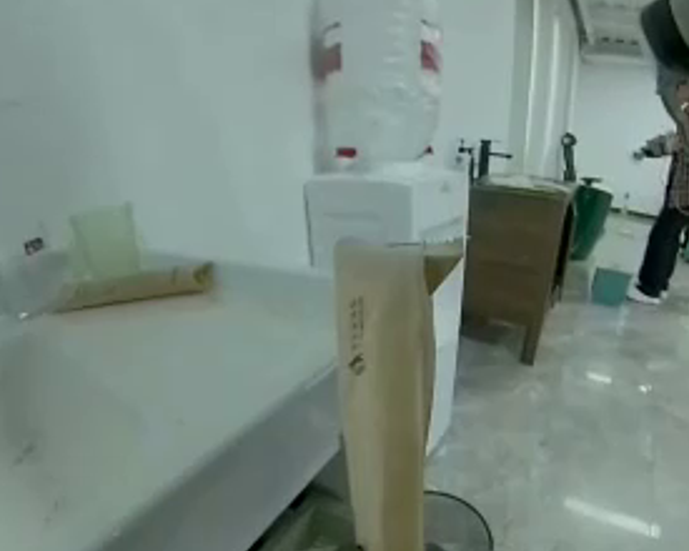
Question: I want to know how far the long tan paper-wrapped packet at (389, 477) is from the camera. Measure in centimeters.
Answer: 8 centimeters.

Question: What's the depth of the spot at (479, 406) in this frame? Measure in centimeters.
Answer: 130 centimeters.

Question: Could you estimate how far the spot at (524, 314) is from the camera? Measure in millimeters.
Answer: 1488 millimeters.

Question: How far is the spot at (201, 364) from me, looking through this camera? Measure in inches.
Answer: 11 inches.

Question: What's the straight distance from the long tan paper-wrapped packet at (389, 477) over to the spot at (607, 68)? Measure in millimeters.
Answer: 5915 millimeters.

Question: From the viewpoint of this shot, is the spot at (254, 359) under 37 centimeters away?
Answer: Yes.

